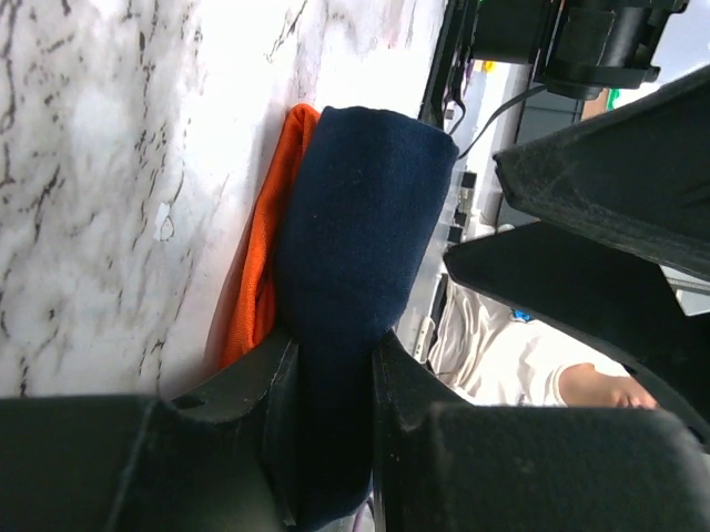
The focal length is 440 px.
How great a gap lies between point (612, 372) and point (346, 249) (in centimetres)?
111.5

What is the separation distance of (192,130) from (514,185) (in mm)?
68

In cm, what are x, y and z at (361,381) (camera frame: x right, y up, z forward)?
(0.1, -2.1, 8.4)

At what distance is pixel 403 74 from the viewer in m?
0.23

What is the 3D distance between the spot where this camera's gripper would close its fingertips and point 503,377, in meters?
1.07

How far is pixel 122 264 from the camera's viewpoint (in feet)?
0.25

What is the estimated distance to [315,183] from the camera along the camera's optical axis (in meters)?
0.11

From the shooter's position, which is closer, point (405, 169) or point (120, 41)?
point (120, 41)

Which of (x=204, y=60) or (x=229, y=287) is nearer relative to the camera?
(x=204, y=60)

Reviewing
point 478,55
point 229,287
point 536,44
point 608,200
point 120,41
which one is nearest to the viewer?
point 120,41

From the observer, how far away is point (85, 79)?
2.39 inches

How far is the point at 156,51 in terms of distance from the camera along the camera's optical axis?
7.1 centimetres

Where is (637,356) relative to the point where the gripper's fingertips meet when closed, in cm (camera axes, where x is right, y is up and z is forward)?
(10.5, -1.1, 0.3)

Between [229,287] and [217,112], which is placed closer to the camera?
[217,112]

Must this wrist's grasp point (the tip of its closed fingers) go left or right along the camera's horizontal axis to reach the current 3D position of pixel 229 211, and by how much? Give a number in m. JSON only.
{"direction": "left", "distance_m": 0.024}

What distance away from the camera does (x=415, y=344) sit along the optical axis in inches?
27.22

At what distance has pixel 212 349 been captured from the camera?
111mm

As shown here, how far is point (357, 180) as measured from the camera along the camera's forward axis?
11.0 centimetres

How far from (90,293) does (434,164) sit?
86 mm

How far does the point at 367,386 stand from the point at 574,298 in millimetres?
110

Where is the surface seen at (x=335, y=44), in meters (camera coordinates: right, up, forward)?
(-0.007, 0.073, 0.140)

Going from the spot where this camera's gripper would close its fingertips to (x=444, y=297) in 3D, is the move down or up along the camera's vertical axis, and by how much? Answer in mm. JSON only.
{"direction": "down", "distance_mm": 53}

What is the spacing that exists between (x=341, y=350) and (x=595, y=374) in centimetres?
111.6

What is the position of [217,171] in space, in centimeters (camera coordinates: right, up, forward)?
(-3.1, 2.2, 9.6)

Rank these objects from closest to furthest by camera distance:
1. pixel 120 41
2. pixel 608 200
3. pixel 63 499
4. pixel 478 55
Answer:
pixel 63 499 < pixel 120 41 < pixel 608 200 < pixel 478 55

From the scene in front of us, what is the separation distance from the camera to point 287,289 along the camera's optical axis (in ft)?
0.38

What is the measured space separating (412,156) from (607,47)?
308 mm
